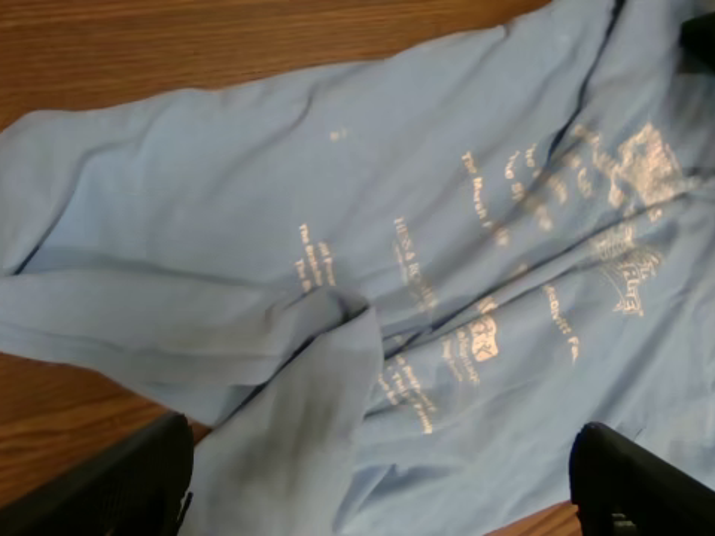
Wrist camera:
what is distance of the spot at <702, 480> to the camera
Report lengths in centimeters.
36.8 centimeters

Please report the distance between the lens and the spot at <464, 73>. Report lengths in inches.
13.1 inches

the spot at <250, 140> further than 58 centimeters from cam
no

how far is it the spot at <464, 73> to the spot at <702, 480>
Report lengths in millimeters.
368 millimeters

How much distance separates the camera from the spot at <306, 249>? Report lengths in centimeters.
30.7 centimeters

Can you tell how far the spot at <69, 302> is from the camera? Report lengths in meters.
0.278 meters

